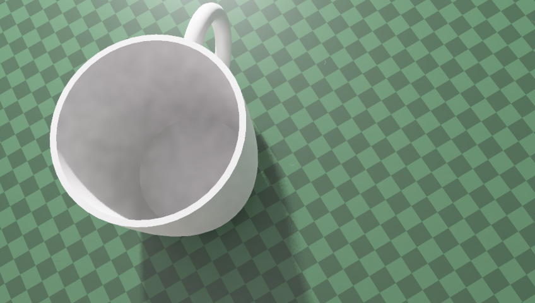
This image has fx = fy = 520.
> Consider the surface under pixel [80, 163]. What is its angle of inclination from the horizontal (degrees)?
89 deg.
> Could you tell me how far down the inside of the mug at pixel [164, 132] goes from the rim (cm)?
9.1cm.
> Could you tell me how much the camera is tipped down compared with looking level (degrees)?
74 deg.
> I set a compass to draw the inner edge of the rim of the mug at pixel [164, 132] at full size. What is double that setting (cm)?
8.4cm.
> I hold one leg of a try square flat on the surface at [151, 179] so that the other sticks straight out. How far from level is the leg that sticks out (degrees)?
90 deg.
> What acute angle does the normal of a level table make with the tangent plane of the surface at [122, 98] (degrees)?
3 deg.
